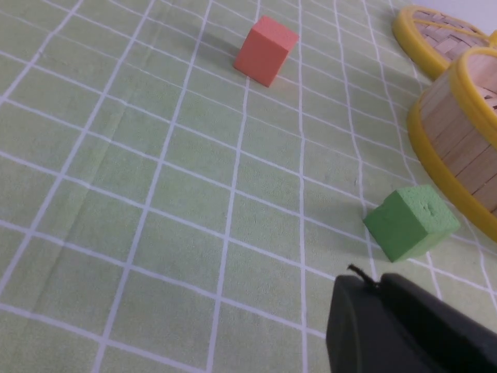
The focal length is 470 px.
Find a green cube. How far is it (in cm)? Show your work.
Location: (412, 220)
Edges: (379, 244), (441, 199)
Span in pixels = √((441 - 379)² + (244 - 199)²) = 77 px
Actual span ≈ 5.0 cm
Distance from the camera = focal length · actual span / span in pixels = 470 · 5.0 / 77 = 30.5 cm
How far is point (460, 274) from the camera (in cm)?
33.6
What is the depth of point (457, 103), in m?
0.388
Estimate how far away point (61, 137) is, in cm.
28.5
